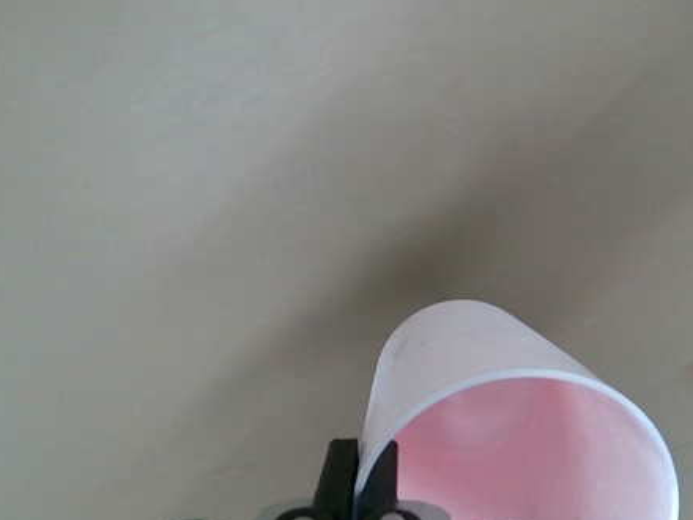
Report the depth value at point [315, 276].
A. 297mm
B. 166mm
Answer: A
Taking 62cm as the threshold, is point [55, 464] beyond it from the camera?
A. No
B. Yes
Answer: A
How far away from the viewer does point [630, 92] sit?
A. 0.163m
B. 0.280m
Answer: B
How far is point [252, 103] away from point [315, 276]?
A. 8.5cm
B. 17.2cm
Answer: A
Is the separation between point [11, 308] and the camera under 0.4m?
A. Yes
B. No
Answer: A
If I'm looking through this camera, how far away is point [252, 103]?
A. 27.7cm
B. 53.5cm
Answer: A
